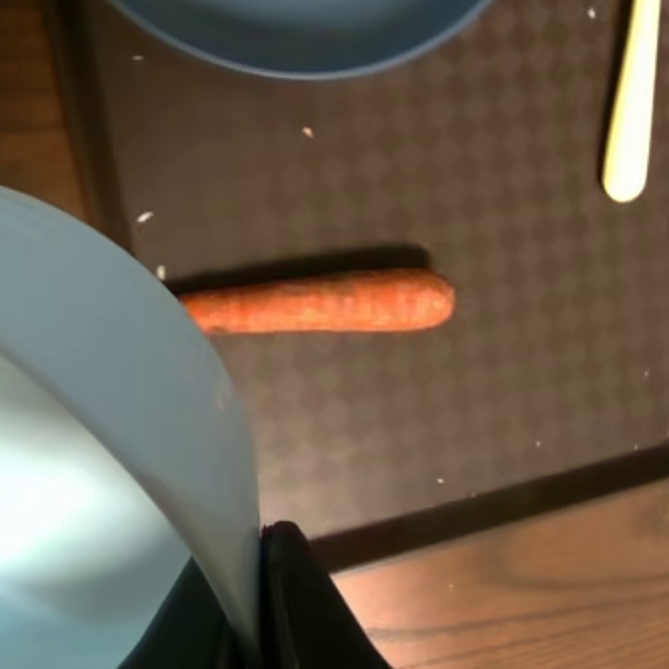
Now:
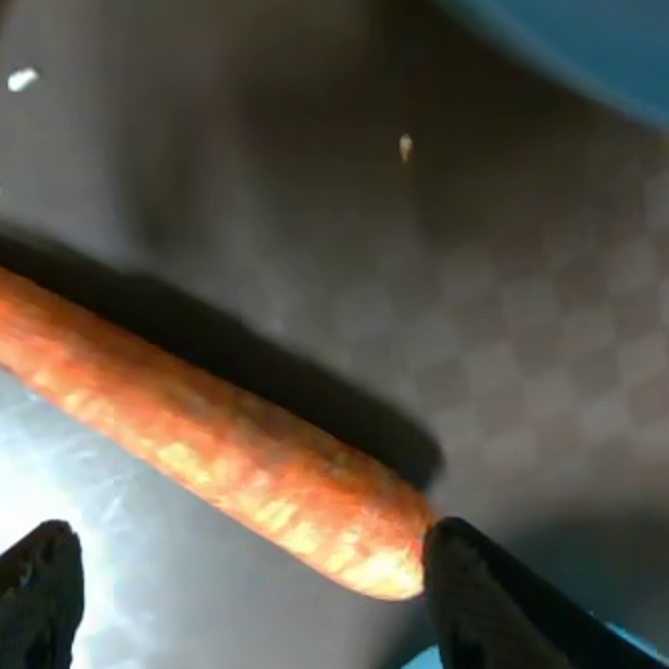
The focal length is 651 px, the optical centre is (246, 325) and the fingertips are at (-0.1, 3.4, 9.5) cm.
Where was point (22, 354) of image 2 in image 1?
[221, 316]
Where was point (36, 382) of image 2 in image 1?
[233, 324]
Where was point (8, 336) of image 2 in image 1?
[212, 313]
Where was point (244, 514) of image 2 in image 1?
[351, 321]
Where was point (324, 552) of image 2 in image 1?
[395, 316]
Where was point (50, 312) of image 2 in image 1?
[220, 294]
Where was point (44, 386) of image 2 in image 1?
[237, 324]
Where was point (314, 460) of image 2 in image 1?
[362, 279]
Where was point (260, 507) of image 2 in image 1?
[355, 313]
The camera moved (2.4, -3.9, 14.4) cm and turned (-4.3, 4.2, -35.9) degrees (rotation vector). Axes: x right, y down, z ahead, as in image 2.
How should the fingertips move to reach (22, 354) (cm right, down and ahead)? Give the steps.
In image 1: (221, 316)
Lens distortion: small
Without the rotation = (221, 316) rotated by (4.3, -4.2, 35.9) degrees = (201, 242)
Shift in x = 201 - 22 = 179 px
Pixels from centre = 201 - 246 = -45 px
Depth = (focal length * move right - pixels from centre * move ahead) / shift = (651 * 2.4 - (-45) * 14.4) / 179 = (1562.4 - (-648)) / 179 = 2210.4 / 179 = 12.3 cm
Right of the camera = (x - centre x) * depth / focal length = (22 - 246) * 12.3 / 651 = -4.2 cm
Down from the camera = (y - centre y) * depth / focal length = (354 - 325) * 12.3 / 651 = 0.5 cm
From the fingertips = (right, down, depth) - fingertips = (-4.2, 0.5, 12.3) - (-0.1, 3.4, 9.5) = (-4.1, -2.9, 2.8) cm
Between the fingers? no
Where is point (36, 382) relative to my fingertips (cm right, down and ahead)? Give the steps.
In image 1: (233, 324)
Lens distortion: small
Without the rotation = (233, 324) rotated by (4.3, -4.2, 35.9) degrees = (206, 256)
Shift in x = 206 - 36 = 170 px
Pixels from centre = 206 - 246 = -40 px
Depth = (focal length * move right - pixels from centre * move ahead) / shift = (651 * 2.4 - (-40) * 14.4) / 170 = (1562.4 - (-576)) / 170 = 2138.4 / 170 = 12.6 cm
Right of the camera = (x - centre x) * depth / focal length = (36 - 246) * 12.6 / 651 = -4.1 cm
Down from the camera = (y - centre y) * depth / focal length = (382 - 325) * 12.6 / 651 = 1.1 cm
From the fingertips = (right, down, depth) - fingertips = (-4.1, 1.1, 12.6) - (-0.1, 3.4, 9.5) = (-4.0, -2.3, 3.1) cm
Between the fingers? no
